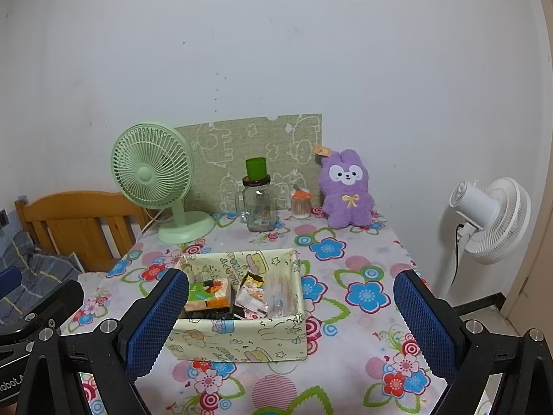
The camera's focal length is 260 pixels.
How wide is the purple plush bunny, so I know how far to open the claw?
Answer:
120 mm.
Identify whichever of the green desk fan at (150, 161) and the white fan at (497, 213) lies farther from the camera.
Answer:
The white fan.
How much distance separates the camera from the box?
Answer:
282 mm.
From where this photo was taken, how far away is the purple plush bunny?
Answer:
660 mm.
